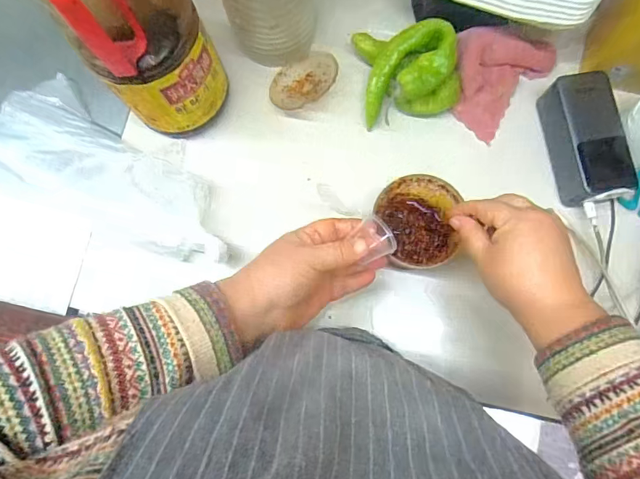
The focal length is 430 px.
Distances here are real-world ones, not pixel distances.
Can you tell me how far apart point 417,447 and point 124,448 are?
0.440 feet

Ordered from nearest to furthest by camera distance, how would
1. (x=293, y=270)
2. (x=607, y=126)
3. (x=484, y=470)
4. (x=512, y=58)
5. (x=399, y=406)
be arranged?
(x=484, y=470), (x=399, y=406), (x=293, y=270), (x=607, y=126), (x=512, y=58)

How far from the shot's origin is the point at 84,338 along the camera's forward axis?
0.265 meters

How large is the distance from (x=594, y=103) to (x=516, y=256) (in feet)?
0.772

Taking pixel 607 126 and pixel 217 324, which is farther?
pixel 607 126

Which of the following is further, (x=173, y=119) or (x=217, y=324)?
(x=173, y=119)

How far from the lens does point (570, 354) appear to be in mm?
280

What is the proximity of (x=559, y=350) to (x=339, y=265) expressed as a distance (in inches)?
6.46

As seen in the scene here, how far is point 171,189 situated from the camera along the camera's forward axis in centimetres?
41.3

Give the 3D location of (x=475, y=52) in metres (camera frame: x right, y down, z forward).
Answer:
(0.167, -0.200, 0.457)

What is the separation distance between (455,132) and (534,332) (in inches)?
10.10

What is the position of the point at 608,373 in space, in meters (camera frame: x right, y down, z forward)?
(0.179, 0.083, 0.265)

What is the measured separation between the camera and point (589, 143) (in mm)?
425

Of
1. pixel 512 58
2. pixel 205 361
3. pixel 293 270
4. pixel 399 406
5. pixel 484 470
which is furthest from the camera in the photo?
pixel 512 58

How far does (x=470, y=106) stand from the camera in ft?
1.571

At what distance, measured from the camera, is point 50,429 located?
232 millimetres

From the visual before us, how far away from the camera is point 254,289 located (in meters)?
0.317

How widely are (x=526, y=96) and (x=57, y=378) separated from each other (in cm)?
51.2

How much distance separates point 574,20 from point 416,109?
16.2 centimetres

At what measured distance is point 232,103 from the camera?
49.4cm

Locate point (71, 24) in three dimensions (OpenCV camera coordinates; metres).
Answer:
(-0.181, -0.157, 0.311)

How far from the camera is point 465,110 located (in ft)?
1.573

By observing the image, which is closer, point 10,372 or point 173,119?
point 10,372
